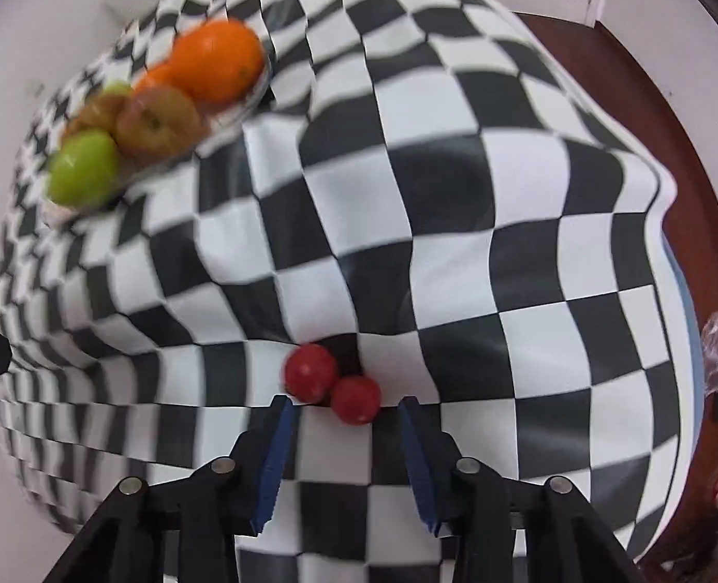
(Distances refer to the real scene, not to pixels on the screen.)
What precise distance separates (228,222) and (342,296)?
0.07 meters

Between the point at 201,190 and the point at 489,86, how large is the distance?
157 mm

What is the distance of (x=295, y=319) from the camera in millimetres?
169

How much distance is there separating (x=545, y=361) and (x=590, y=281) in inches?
1.85

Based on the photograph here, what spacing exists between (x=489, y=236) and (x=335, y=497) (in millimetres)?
145

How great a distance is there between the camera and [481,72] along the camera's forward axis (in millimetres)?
119

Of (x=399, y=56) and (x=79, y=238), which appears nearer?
(x=399, y=56)

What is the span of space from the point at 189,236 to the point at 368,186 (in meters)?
0.10

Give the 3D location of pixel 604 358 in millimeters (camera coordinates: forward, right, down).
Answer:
(117, 119, 29)

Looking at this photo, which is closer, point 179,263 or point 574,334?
point 574,334

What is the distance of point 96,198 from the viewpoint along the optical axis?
167mm

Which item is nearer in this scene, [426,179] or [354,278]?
[426,179]

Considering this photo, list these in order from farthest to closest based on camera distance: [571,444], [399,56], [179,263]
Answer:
[179,263]
[399,56]
[571,444]

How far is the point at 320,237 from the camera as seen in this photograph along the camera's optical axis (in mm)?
147

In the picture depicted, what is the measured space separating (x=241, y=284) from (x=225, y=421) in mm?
85

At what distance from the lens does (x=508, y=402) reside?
0.428 feet

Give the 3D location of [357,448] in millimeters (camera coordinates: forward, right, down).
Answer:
(150, 0, 81)

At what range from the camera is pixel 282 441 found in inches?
3.79

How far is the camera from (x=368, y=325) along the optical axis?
0.523 ft

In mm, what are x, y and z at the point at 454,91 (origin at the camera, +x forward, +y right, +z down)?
(117, 43, -90)

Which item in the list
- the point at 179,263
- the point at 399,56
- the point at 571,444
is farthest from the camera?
the point at 179,263

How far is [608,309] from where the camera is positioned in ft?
0.40

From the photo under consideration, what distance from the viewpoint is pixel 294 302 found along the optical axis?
0.542 ft
